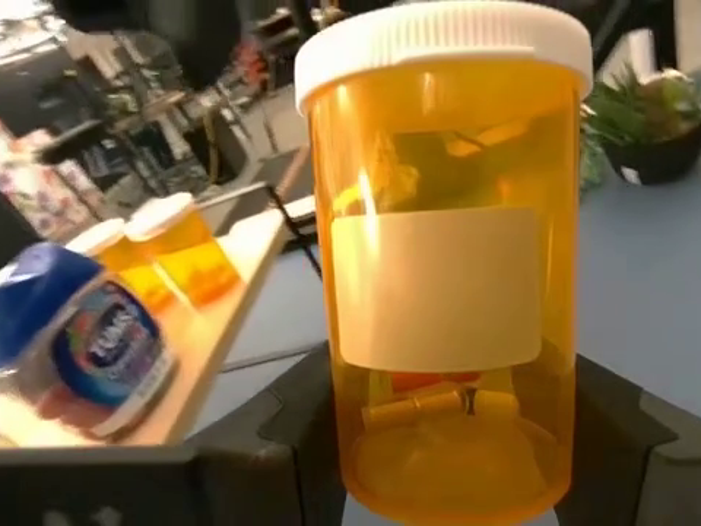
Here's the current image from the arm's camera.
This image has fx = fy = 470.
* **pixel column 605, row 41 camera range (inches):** 18.8
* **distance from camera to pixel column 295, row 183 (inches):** 136.4
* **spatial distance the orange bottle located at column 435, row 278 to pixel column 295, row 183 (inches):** 136.7
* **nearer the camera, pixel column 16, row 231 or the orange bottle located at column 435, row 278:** orange bottle located at column 435, row 278
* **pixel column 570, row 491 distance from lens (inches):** 3.0
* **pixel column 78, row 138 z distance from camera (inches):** 143.5
